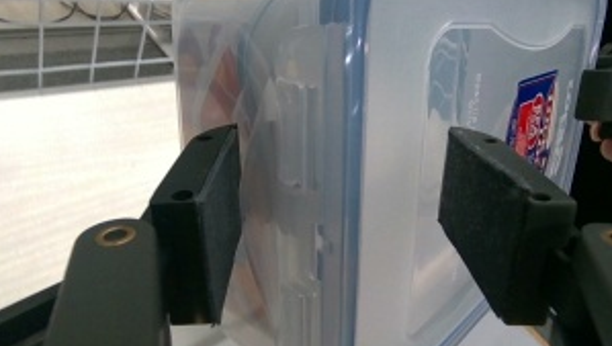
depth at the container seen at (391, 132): 115 mm
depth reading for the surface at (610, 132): 262 mm
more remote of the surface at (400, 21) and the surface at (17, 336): The surface at (400, 21)
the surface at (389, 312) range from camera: 145 mm
